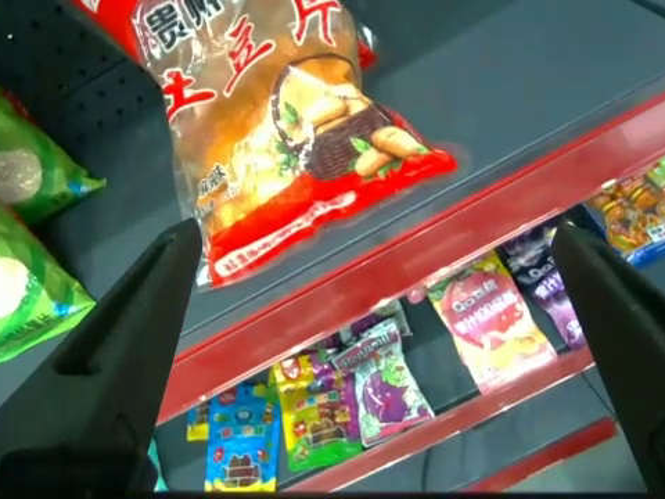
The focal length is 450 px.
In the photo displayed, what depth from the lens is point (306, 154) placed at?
27.5 cm

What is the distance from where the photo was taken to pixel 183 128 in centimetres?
31.0

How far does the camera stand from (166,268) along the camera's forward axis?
10.3 centimetres

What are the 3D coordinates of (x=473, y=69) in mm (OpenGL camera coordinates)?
(101, 129, -329)

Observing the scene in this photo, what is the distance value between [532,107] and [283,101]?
157 millimetres

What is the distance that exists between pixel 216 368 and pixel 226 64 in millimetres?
197

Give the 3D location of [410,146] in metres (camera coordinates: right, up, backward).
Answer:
(0.048, 0.062, -0.277)

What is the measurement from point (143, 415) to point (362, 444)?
58.5cm

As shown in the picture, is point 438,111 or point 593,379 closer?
point 438,111

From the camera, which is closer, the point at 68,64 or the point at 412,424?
the point at 68,64

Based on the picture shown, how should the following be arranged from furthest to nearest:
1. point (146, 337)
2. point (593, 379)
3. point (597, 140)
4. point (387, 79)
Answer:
point (593, 379)
point (387, 79)
point (597, 140)
point (146, 337)

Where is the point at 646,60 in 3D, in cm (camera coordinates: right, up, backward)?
(19.1, 11.5, -27.4)

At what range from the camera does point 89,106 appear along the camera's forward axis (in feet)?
1.521

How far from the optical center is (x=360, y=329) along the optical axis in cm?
69.5

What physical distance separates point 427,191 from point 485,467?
80.7 centimetres

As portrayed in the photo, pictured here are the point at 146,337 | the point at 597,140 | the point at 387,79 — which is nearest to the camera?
the point at 146,337

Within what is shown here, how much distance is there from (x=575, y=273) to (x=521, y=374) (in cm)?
54.2

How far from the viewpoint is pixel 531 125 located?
0.281m

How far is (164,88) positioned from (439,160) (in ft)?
0.628

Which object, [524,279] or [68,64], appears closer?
[68,64]

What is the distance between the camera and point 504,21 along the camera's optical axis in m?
0.344

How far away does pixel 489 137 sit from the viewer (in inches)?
11.34

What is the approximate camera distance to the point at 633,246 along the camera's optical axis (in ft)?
1.949
